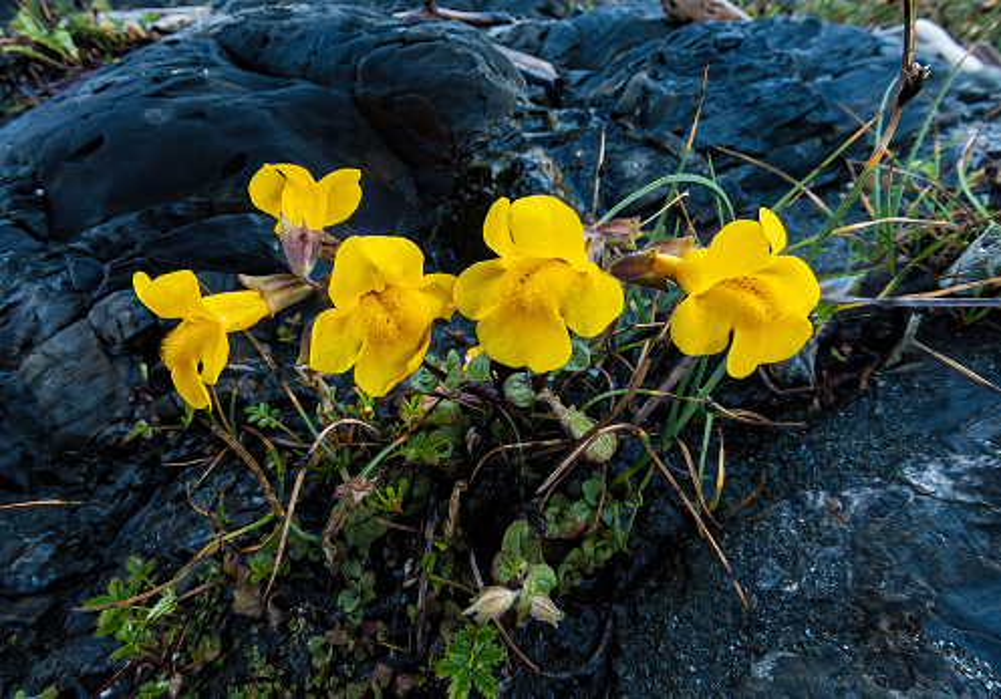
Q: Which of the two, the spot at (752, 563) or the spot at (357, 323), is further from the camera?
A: spot at (752, 563)
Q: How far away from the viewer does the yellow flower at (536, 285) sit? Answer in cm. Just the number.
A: 12.6
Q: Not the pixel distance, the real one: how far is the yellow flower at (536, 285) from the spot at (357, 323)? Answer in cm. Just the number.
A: 3.8
